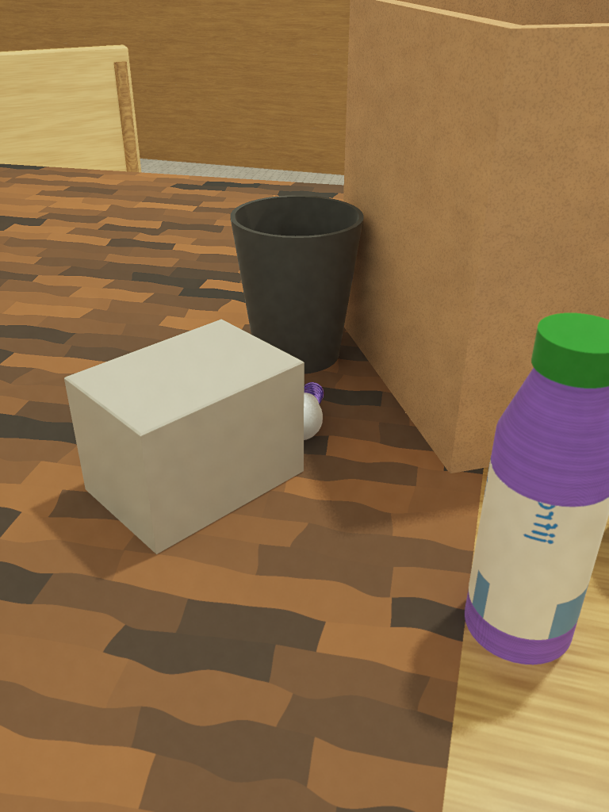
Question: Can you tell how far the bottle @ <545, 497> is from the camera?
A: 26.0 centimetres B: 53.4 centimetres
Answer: A

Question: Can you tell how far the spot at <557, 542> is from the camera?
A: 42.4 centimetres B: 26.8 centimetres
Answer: B

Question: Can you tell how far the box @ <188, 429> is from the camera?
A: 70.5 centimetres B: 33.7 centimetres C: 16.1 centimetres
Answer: B

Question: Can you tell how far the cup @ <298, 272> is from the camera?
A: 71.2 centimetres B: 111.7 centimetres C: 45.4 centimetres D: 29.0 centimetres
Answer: C

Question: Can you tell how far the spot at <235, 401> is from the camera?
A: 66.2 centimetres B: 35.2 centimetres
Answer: B

